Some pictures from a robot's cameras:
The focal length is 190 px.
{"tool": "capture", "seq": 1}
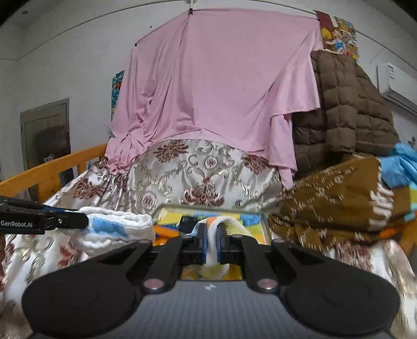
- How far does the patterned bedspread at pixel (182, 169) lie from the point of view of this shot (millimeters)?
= 751
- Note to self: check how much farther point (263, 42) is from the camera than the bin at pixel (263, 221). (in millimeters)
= 363
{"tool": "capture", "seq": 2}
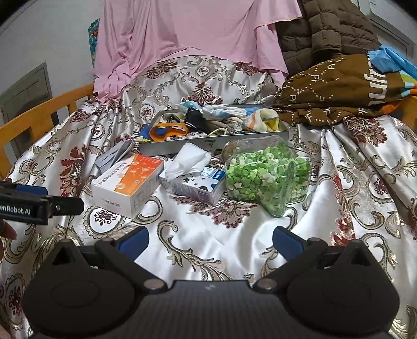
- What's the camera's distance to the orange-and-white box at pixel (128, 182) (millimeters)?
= 275
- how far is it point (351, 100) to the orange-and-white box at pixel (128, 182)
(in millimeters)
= 542
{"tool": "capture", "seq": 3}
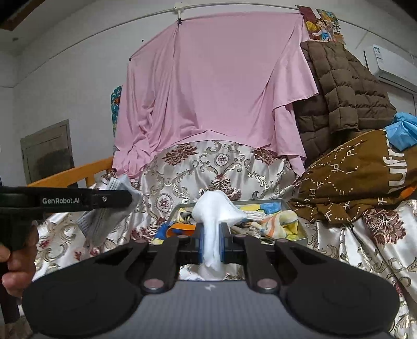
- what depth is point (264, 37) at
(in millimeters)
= 992
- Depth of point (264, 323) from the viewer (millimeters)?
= 38
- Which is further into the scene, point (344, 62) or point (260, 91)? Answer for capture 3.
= point (260, 91)
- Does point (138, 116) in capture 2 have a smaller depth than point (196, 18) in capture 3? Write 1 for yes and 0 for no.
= 1
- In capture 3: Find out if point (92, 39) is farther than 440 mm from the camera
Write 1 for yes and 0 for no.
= 1
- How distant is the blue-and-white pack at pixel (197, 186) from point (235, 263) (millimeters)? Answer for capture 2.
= 138
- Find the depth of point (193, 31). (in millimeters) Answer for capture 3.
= 1028
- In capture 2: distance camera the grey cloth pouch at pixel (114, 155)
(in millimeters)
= 339
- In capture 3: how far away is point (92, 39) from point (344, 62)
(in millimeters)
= 1805
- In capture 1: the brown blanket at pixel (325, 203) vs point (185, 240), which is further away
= brown blanket at pixel (325, 203)
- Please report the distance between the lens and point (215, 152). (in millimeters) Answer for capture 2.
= 435
